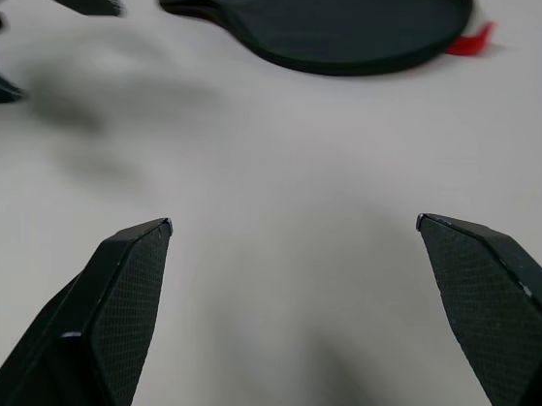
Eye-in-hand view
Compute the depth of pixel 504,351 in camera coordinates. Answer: 0.071 m
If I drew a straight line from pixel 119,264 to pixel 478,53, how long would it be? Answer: 0.290 m
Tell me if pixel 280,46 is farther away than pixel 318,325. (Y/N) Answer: Y
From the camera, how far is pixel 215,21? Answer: 0.323 m
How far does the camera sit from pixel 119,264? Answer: 0.070 m
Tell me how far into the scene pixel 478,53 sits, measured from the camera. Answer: 0.270 m
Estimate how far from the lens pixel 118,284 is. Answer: 0.067 m
